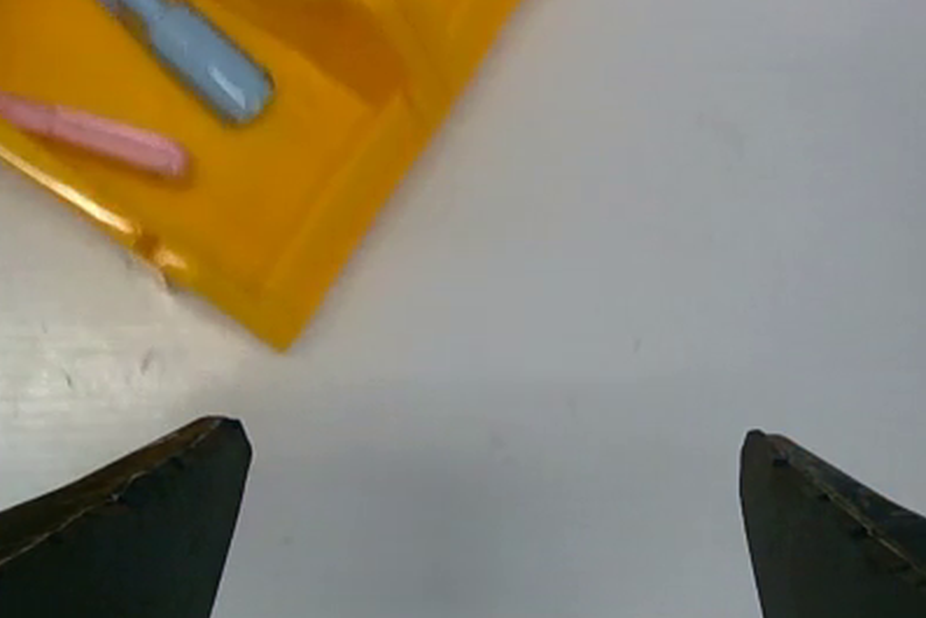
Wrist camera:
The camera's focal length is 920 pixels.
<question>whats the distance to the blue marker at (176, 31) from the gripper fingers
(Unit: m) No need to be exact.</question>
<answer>0.27</answer>
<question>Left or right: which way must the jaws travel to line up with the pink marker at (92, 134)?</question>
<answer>left</answer>
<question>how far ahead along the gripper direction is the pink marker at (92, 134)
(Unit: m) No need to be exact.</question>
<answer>0.18</answer>
